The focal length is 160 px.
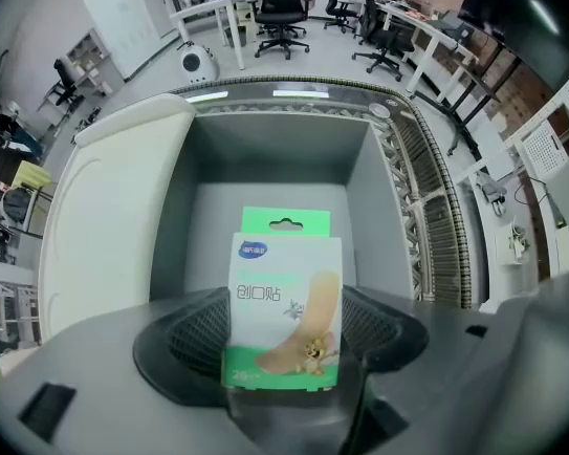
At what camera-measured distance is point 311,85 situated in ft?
0.579

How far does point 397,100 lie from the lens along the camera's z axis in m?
0.167

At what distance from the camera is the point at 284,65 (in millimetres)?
1158

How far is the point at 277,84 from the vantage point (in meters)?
0.178
